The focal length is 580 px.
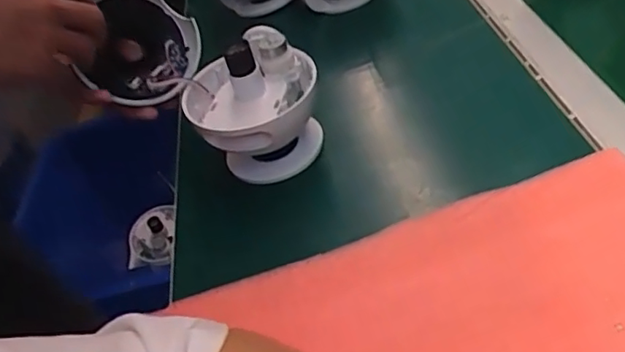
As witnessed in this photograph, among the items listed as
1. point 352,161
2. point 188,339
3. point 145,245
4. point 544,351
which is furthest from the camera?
point 145,245

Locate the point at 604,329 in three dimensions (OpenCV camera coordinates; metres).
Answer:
(0.169, 0.089, 0.336)

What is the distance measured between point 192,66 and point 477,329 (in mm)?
360

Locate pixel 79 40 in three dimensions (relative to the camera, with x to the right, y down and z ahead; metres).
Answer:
(-0.187, -0.108, 0.467)

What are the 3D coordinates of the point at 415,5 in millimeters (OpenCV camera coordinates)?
(128, -211, 721)

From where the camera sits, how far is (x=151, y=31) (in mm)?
564

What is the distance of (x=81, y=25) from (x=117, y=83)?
82 mm

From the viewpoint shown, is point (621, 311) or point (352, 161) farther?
point (352, 161)

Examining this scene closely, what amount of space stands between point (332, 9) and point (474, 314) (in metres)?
0.473

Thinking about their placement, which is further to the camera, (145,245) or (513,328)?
(145,245)

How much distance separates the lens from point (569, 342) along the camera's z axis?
0.339m

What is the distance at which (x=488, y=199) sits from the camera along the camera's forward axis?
0.421 m

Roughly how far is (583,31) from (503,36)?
8.25 inches

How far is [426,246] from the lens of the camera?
0.406 metres

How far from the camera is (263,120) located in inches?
18.29

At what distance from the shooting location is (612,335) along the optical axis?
0.332 m

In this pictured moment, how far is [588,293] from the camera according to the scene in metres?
0.354

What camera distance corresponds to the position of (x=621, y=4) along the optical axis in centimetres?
67.5

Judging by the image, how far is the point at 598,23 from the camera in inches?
27.99

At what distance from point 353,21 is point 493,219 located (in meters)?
0.417

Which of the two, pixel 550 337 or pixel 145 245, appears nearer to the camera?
pixel 550 337

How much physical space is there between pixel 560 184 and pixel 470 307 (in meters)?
0.116

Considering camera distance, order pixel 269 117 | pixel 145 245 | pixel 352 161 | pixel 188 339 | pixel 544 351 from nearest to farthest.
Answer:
pixel 188 339 < pixel 544 351 < pixel 269 117 < pixel 352 161 < pixel 145 245
